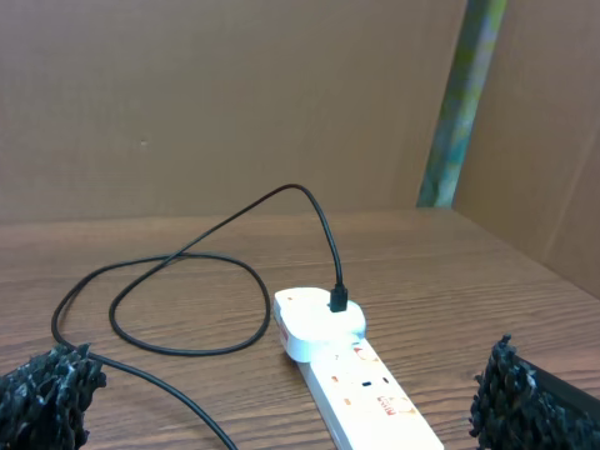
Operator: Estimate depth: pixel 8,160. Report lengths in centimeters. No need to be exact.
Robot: The depth is 52 centimeters.
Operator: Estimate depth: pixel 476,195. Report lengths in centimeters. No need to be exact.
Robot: The depth is 73 centimeters.
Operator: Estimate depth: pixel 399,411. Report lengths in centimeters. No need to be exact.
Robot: The depth is 30 centimeters.
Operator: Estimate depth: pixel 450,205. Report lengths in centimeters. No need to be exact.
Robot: The depth is 79 centimeters.
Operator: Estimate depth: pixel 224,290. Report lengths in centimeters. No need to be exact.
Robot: The depth is 45 centimeters.
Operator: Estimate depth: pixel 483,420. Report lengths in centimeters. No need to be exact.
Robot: The depth is 10 centimeters.
